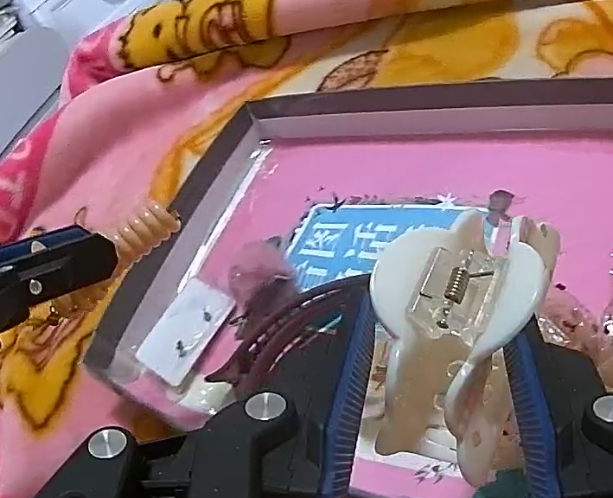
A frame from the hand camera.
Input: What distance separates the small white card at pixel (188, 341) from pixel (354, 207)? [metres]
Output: 0.129 metres
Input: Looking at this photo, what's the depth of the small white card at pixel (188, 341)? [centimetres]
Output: 30.7 centimetres
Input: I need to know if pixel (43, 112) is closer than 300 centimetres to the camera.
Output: yes
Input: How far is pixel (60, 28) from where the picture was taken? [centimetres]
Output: 124.4 centimetres
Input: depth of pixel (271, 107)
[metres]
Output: 0.386 metres
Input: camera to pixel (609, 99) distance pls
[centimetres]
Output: 25.0 centimetres
